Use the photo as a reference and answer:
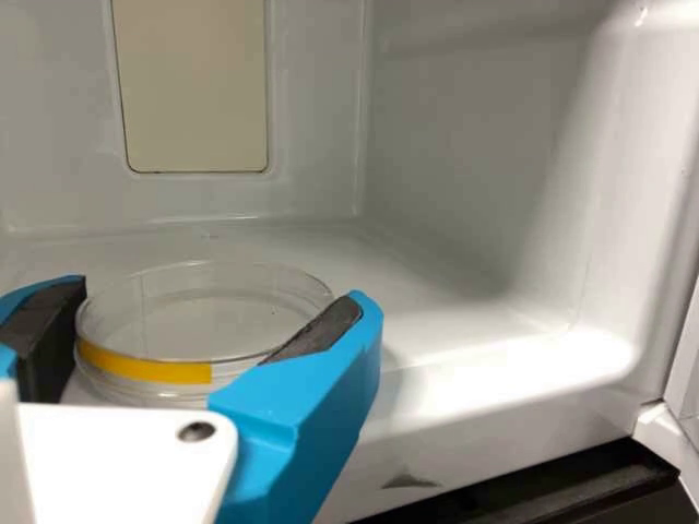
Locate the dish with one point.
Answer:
[165, 370]

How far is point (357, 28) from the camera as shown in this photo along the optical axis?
31.2cm
